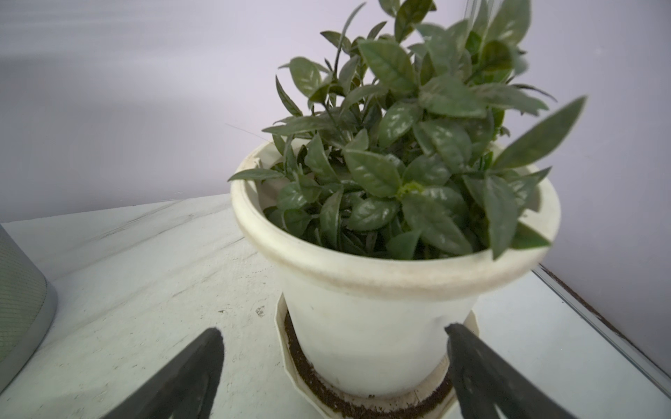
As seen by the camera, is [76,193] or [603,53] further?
[76,193]

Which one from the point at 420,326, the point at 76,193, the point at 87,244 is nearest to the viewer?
the point at 420,326

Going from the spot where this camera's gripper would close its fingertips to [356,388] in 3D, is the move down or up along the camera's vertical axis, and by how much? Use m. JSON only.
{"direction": "down", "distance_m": 0.064}

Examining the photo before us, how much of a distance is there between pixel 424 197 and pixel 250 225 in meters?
0.069

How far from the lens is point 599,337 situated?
0.199 meters

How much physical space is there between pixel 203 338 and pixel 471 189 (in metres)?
0.110

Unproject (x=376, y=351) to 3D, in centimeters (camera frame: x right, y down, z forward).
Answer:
(2.4, 7.2, 12.2)

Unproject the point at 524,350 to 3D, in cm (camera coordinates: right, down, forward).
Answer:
(15.8, 11.2, 19.2)

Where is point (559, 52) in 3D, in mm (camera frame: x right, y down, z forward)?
(256, -158, 264)

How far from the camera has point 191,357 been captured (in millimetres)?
77

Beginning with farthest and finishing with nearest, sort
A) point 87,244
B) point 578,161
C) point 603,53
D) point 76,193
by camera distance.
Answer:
point 76,193 → point 87,244 → point 578,161 → point 603,53

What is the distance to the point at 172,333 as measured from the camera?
210 millimetres

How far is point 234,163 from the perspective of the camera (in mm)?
400

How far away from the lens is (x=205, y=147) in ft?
1.245

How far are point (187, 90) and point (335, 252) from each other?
0.371 meters

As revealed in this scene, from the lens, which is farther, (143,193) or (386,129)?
(143,193)

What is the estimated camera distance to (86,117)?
0.330 meters

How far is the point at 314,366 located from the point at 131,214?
36.3cm

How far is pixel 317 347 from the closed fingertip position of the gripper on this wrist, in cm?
6.3

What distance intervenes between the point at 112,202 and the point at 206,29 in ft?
0.997

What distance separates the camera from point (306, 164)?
114mm

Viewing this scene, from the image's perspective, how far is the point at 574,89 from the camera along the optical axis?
25.5cm

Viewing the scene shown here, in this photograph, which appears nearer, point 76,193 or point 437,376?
point 437,376

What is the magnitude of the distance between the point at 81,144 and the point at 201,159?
160 millimetres

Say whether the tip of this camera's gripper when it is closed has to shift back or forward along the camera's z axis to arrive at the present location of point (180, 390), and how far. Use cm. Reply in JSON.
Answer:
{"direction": "back", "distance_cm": 2.3}

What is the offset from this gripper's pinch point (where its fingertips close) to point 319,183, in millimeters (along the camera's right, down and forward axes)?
(-5, -59, 19)

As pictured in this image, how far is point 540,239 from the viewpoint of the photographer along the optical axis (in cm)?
6.9
